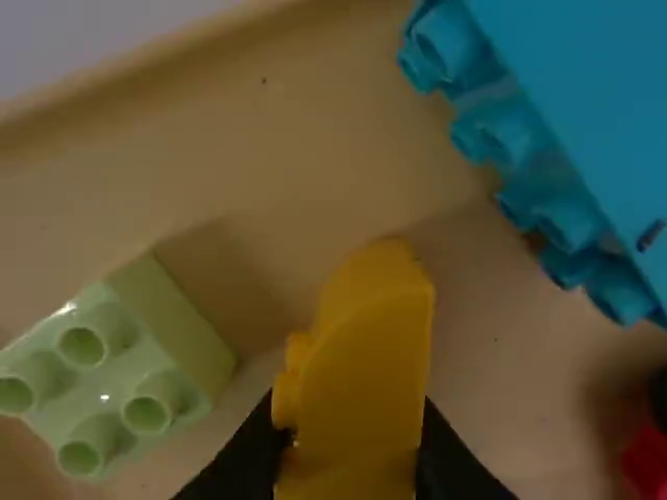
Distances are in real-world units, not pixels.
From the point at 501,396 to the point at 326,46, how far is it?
87 mm

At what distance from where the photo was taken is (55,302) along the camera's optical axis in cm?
8.9

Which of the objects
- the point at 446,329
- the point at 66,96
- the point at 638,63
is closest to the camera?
the point at 638,63

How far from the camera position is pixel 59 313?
0.233 feet

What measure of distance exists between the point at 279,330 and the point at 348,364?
0.030 metres

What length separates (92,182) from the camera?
8.3cm

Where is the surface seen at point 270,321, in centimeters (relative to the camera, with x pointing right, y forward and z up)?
(-1.6, 9.2, -1.5)

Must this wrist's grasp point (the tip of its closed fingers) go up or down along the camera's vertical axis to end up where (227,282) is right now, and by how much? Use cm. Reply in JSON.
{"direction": "up", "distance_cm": 2.8}

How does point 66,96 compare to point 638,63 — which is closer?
point 638,63

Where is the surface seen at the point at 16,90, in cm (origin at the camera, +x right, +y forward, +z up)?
(-6.4, 8.0, 3.2)

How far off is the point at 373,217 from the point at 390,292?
0.025 meters

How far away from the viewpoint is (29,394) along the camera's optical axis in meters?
0.074

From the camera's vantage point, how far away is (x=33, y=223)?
84mm

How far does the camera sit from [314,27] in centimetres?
7.5

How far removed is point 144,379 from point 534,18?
0.082 m

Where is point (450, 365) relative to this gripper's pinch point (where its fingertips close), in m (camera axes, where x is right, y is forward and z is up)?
(0.025, 0.001, 0.008)

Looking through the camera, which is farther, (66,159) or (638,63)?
(66,159)

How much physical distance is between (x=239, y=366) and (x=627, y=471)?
90 millimetres

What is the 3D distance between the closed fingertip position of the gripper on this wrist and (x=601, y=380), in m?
0.062

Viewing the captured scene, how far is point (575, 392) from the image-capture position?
9.8cm

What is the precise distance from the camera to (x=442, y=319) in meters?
0.092

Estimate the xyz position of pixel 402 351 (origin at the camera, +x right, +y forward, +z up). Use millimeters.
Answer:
(10, 67, -16)

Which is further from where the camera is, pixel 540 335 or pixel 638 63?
pixel 540 335

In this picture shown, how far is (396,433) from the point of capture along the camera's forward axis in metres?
0.068

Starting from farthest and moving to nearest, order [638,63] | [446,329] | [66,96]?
1. [446,329]
2. [66,96]
3. [638,63]

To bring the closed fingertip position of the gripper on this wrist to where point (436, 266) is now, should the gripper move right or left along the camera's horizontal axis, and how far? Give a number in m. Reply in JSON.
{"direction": "right", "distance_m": 0.020}
